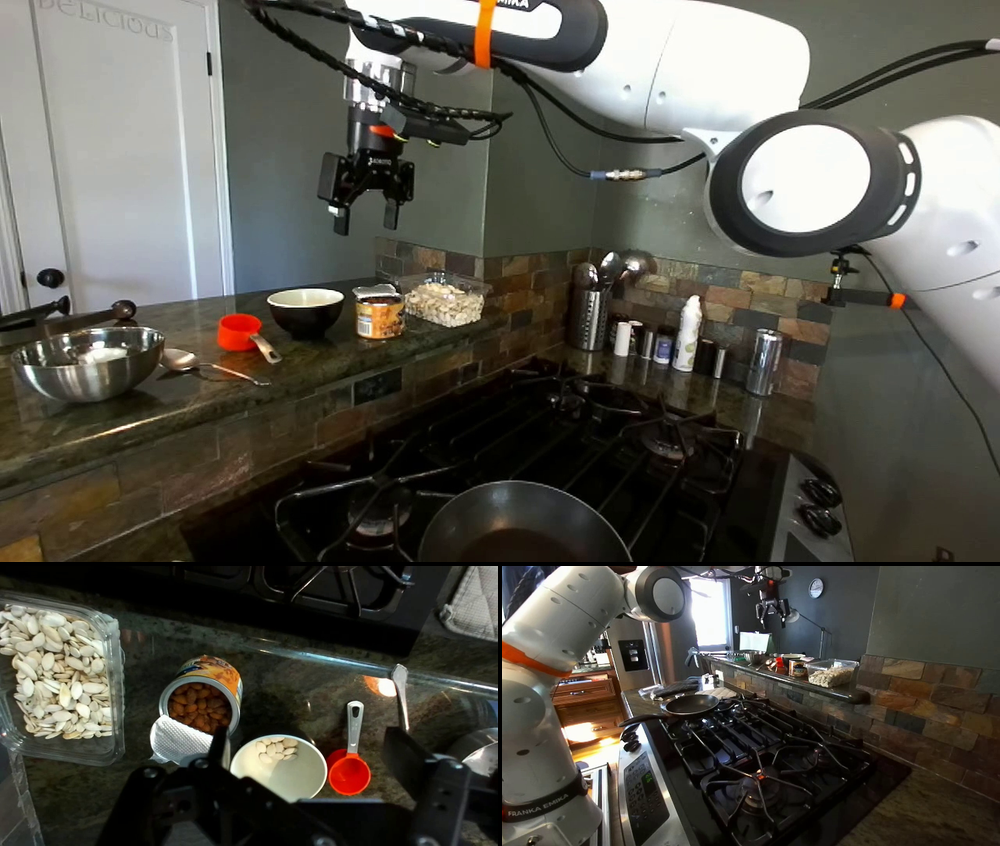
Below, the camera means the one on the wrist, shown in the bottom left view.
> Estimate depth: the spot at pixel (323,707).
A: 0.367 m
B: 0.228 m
A
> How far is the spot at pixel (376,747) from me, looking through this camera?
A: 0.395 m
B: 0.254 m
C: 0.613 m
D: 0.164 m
A
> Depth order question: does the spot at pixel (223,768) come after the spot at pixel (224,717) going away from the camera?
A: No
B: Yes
A
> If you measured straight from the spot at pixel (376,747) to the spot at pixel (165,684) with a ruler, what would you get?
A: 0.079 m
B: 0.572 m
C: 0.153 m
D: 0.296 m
D
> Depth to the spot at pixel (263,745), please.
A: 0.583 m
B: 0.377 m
B
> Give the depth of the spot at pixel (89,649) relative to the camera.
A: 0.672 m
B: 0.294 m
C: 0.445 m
B
